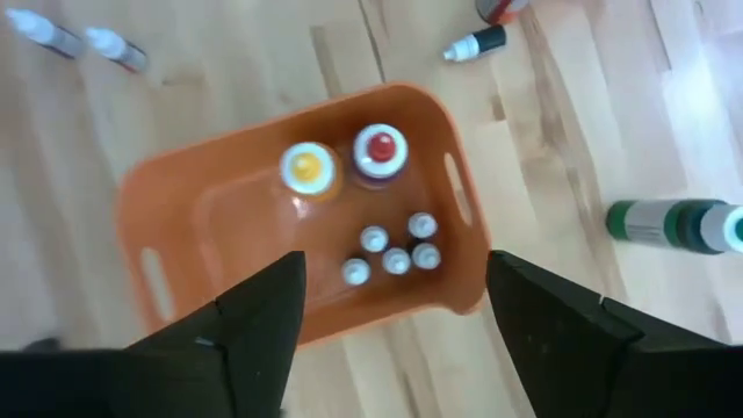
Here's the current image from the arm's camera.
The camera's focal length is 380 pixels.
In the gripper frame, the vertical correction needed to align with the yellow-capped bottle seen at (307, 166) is 0.3 inches up.
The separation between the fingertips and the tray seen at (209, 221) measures 8.9 inches.
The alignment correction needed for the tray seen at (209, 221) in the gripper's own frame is 5.3 inches to the left and 2.2 inches down.
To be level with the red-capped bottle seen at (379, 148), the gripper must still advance 3.8 inches.
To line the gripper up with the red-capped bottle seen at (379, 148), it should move 0.2 inches to the left and 0.6 inches up.
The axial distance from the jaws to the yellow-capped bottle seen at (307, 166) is 3.6 inches.
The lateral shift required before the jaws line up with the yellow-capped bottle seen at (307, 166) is 1.7 inches to the left.
